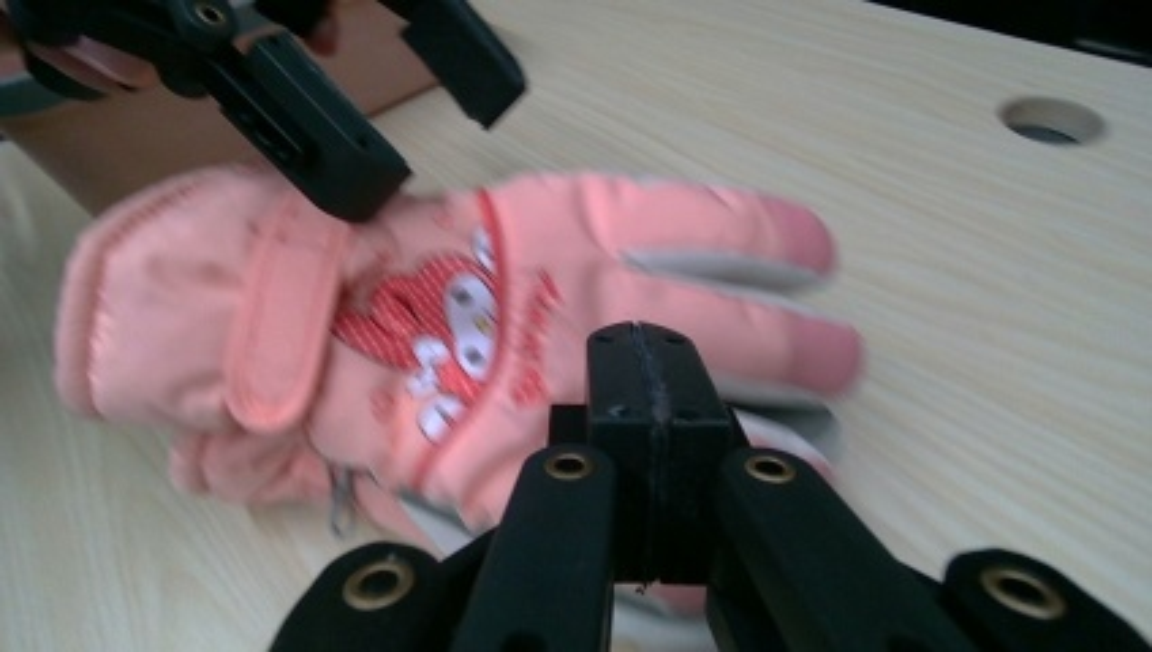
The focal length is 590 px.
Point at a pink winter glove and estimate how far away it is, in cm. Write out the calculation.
Location: (365, 346)
Endpoints: (58, 340), (859, 359)
Apparent size = sqrt((859 - 58)^2 + (359 - 340)^2) = 801 px
Physical size: about 21.9 cm
Distance from the camera = focal length * physical size / apparent size = 590 * 21.9 / 801 = 16.1 cm
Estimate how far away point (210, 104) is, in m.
0.306
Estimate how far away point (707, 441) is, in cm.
7.5
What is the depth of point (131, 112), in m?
0.288
